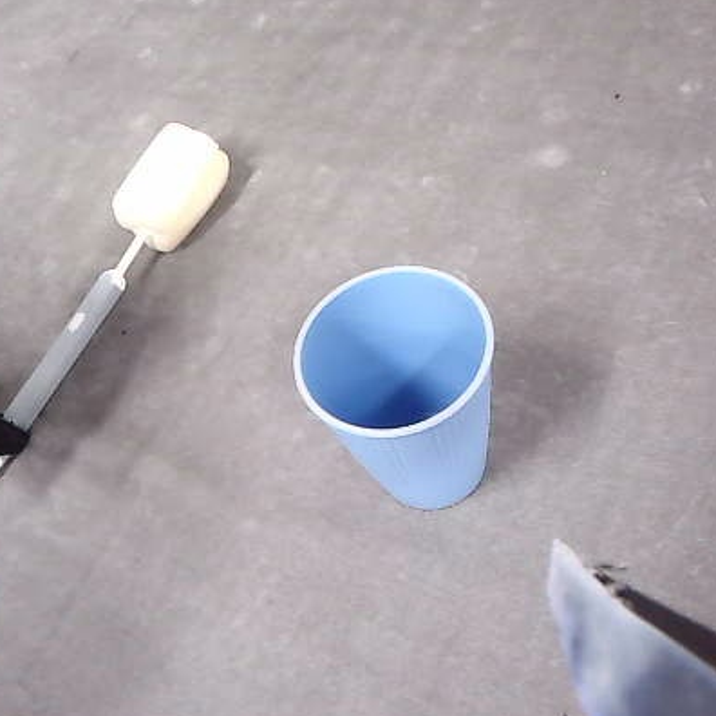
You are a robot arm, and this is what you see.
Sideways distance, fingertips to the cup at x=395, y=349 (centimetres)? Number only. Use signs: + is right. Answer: 5.7
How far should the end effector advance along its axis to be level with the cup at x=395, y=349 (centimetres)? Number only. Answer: 26.1
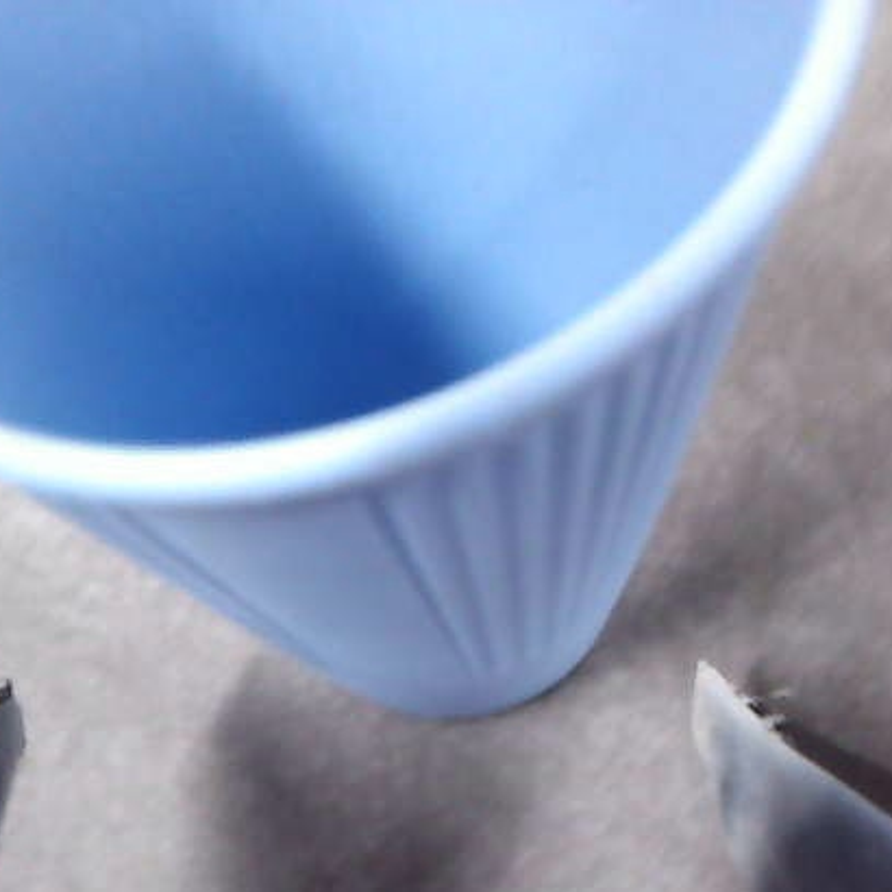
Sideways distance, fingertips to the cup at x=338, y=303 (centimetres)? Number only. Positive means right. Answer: -0.4
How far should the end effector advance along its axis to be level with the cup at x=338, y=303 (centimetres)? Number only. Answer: 3.9
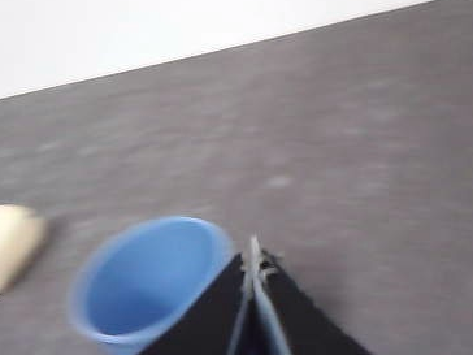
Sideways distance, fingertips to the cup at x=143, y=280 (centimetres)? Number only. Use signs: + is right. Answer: -6.3
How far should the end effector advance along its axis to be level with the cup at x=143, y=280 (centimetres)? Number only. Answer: 17.4
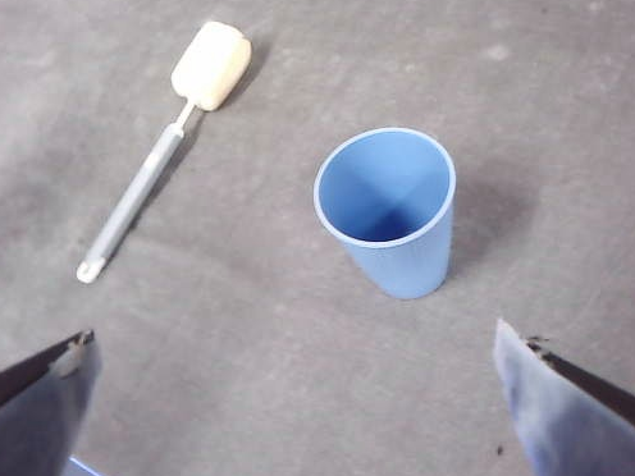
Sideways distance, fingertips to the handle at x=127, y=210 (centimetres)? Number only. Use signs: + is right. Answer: -15.7
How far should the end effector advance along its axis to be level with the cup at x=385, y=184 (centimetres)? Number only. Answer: 26.2
